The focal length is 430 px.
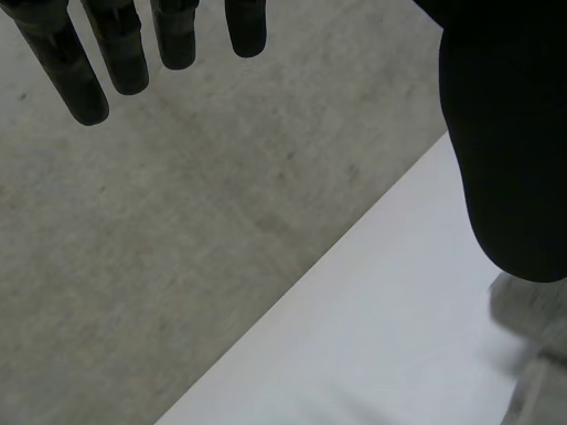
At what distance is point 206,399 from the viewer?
589 mm

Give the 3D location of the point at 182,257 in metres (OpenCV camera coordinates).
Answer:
(-0.159, 0.071, 0.673)

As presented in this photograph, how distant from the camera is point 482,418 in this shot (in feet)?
0.935

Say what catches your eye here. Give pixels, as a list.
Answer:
- towel [557,394]

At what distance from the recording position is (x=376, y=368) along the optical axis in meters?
0.395

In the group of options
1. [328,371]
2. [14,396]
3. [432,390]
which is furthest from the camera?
[14,396]

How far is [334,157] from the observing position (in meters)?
0.781

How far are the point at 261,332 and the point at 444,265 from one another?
11.90 inches

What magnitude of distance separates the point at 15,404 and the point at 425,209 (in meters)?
0.635

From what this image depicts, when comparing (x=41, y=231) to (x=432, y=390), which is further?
(x=41, y=231)

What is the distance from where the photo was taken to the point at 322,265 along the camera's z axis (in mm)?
717

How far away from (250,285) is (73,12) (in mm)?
501

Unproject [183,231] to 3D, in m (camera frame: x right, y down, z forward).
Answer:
(-0.158, 0.030, 0.676)

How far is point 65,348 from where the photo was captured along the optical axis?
23.78 inches

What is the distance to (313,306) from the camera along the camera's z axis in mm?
602

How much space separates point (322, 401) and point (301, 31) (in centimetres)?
61.9

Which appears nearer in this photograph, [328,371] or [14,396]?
[328,371]

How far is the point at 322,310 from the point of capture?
1.865 feet
